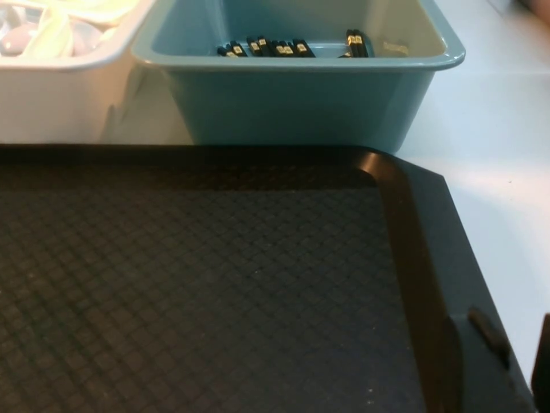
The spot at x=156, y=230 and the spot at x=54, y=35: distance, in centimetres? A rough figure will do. 21 centimetres.
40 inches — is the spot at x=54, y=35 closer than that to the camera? Yes.
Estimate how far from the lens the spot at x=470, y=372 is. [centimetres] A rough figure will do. 9 centimetres.
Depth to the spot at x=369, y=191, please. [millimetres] 353 millimetres.
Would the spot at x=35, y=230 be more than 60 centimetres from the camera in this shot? No.
